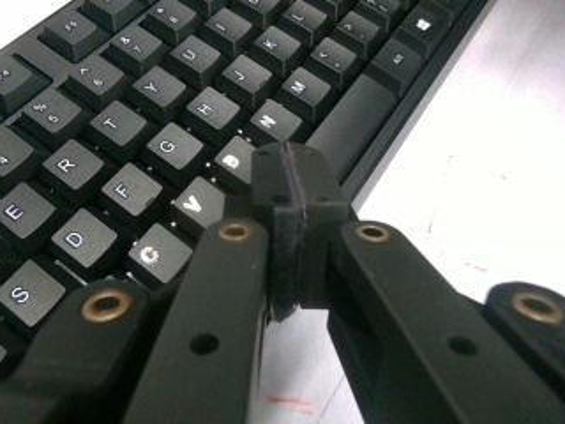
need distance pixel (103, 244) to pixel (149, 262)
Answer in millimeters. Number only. 14
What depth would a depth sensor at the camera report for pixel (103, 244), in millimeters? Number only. 102
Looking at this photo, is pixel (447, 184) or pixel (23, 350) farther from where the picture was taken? pixel (447, 184)
